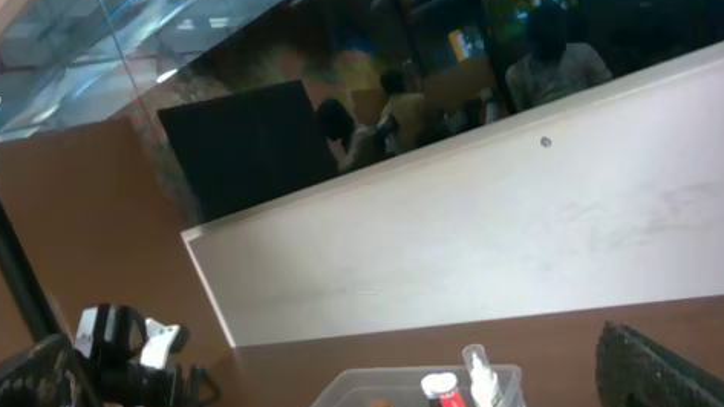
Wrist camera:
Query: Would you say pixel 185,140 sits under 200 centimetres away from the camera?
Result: Yes
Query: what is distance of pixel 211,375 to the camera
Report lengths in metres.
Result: Approximately 1.346 metres
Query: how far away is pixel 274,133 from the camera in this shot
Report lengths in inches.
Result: Approximately 54.1 inches
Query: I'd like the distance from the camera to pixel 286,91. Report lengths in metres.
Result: Approximately 1.333 metres
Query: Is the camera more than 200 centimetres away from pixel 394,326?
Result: No
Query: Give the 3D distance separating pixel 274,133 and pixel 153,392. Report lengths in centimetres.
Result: Approximately 82.2 centimetres
